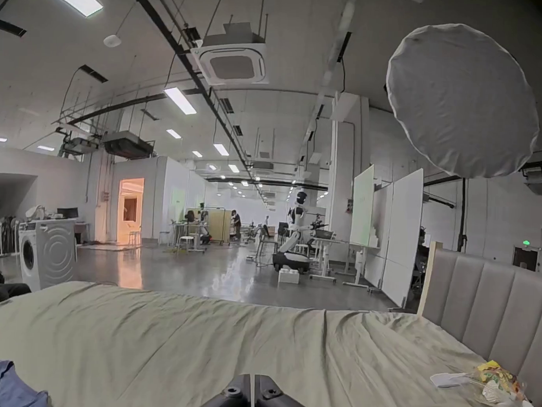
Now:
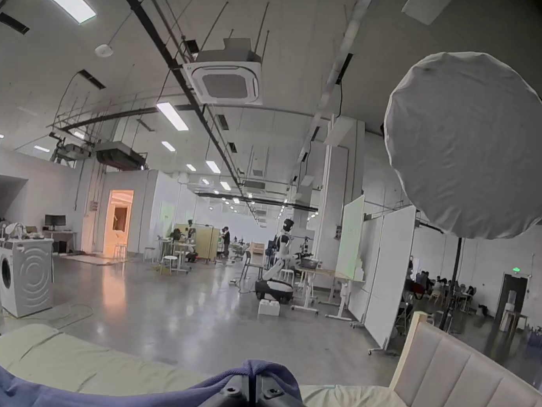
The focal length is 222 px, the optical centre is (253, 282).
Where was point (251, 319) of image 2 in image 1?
[272, 286]
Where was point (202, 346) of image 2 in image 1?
hidden
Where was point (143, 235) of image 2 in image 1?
[156, 220]
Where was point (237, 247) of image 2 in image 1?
[248, 230]
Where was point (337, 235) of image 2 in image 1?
[349, 209]
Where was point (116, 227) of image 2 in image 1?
[126, 217]
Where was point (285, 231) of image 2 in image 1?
[299, 204]
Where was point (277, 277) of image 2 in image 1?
[293, 249]
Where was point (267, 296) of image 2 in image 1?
[285, 267]
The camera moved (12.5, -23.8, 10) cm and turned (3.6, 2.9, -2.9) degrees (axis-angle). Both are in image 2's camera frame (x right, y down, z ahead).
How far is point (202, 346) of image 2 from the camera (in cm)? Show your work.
Same point in image 1: hidden, so can't triangulate
Estimated depth ≈ 210.6 cm
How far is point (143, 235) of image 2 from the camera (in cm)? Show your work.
Same point in image 1: (156, 220)
Lens distortion: too large to triangulate
Estimated depth ≈ 635.2 cm
